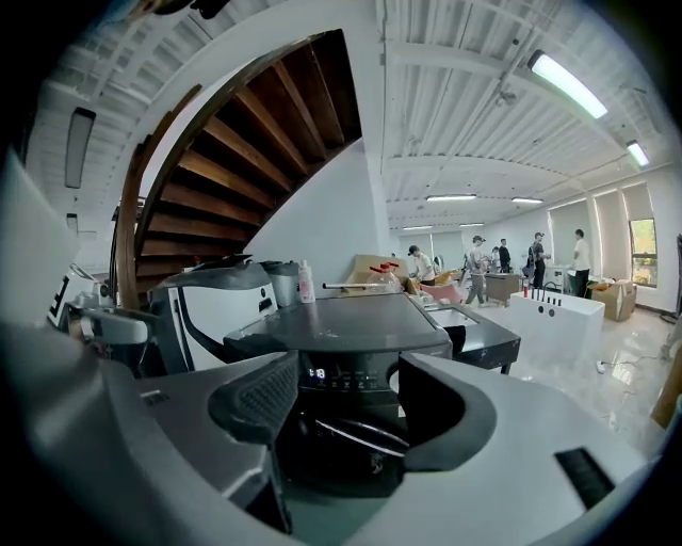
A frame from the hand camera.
(1) Checking: how far is point (354, 182) from my camera right now?
Solution: 1.72 metres.
(2) Checking: how far is the lit panel near (342, 375) from my camera right now?
Solution: 0.30 metres.
(3) Checking: how far is point (471, 192) from my camera right now?
Solution: 3.26 metres.
